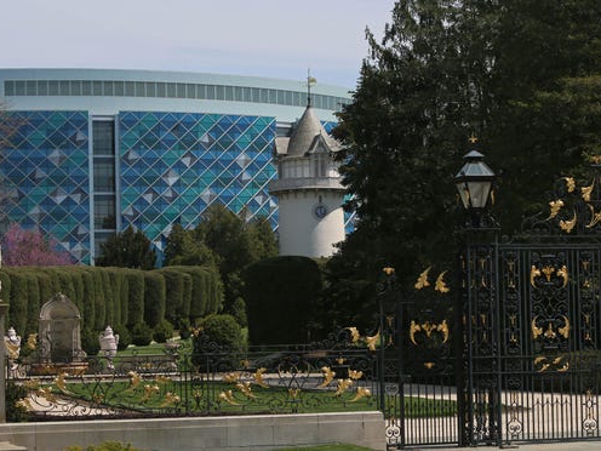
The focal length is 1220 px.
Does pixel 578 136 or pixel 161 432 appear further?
pixel 578 136

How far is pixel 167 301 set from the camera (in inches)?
2631

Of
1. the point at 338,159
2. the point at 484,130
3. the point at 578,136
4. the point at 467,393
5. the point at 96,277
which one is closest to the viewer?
the point at 467,393

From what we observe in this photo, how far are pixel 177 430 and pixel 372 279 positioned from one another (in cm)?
1905

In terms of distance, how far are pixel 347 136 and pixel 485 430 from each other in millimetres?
23359

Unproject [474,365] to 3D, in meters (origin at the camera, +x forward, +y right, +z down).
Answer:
(15.29, 2.18, 1.75)

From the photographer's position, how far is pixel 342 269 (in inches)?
1469

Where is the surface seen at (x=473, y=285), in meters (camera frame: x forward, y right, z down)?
(15.38, 2.18, 0.76)

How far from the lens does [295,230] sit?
68.3 m

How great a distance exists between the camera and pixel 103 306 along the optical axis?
180 feet

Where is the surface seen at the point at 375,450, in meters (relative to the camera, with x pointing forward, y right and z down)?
(15.27, 0.93, 2.81)

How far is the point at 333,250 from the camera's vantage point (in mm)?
66788

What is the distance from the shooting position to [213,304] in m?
72.5

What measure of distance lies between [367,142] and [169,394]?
805 inches

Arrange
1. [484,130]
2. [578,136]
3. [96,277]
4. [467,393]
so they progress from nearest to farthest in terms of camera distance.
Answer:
[467,393] → [578,136] → [484,130] → [96,277]

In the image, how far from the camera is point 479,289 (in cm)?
1537

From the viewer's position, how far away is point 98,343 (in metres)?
42.7

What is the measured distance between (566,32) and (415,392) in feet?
29.7

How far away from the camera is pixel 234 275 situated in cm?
7612

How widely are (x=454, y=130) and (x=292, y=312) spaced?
7524 millimetres

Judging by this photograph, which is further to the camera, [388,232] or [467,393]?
[388,232]

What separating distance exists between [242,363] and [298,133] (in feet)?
183

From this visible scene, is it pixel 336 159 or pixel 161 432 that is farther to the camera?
pixel 336 159
